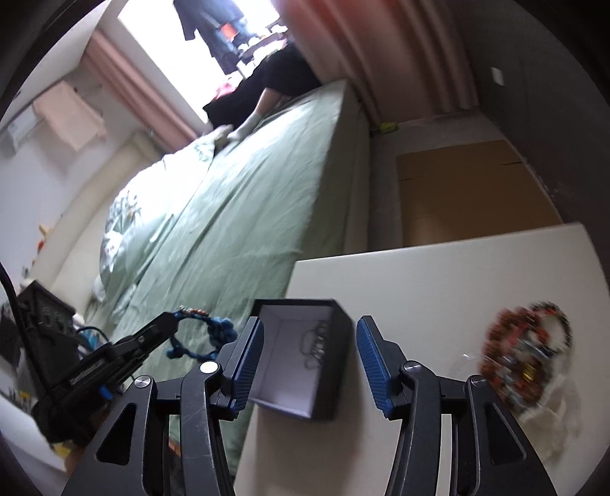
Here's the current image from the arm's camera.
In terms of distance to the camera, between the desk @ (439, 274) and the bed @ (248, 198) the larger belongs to the bed.
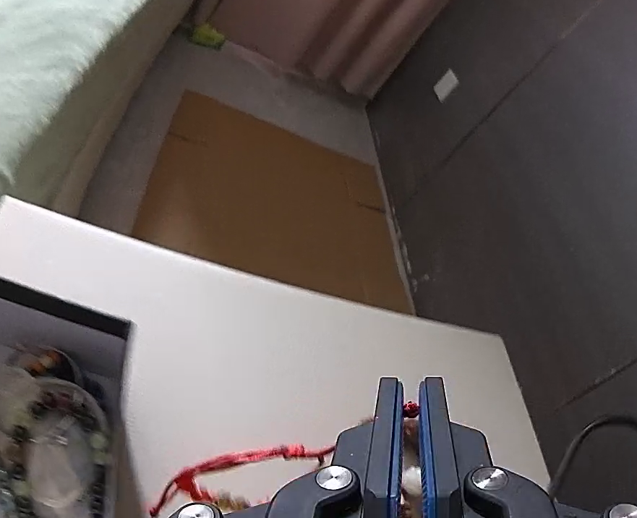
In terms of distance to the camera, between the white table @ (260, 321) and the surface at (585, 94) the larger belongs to the surface at (585, 94).
